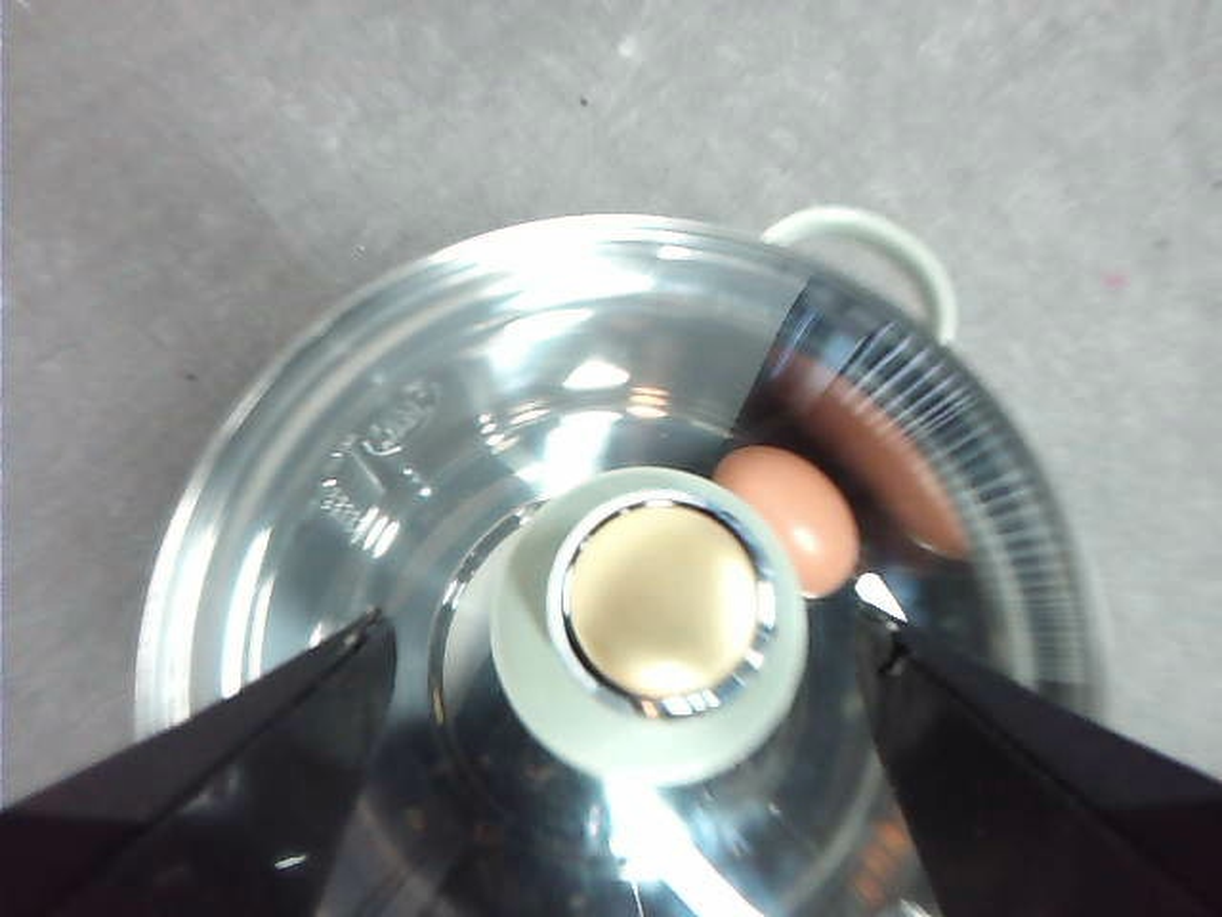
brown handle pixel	not in frame
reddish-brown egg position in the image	793,512
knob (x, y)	659,619
